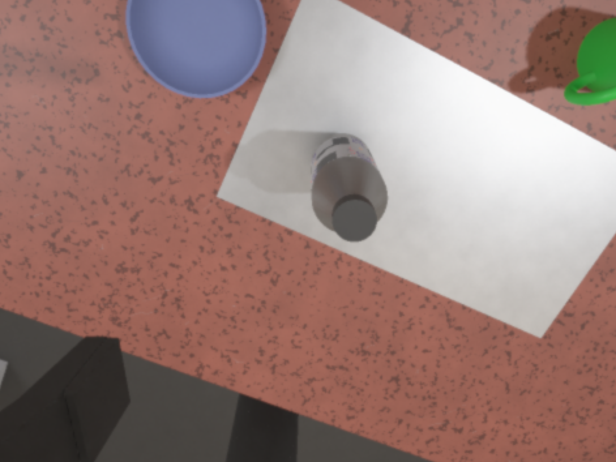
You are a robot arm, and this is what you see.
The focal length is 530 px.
Q1. Say the depth of point [261, 118]. Use cm.
A1. about 48.7 centimetres

Q2. Compare the depth of the bottle near [347, 187] and the bowl near [196, 24]; which is closer to the camera?
A2. the bottle

Q3. Give me the range from the camera to point [479, 426]. Use cm.
A3. about 61.4 centimetres

Q4. Please tell me whether point [324, 461] or point [30, 120] is farther from the camera.
A4. point [324, 461]

Q5. Estimate, in the real 3D scene, the distance from the bowl near [196, 24] to the bottle near [347, 187]. Use cm.
A5. about 21.1 centimetres

Q6. Where along the depth axis is point [110, 255], counting from the camera? Use cm.
A6. about 53.8 centimetres

Q7. Give me the depth of point [290, 299]. Use cm.
A7. about 55.5 centimetres

Q8. How distant is point [110, 255] from point [509, 394]? Use cm.
A8. about 46.6 centimetres

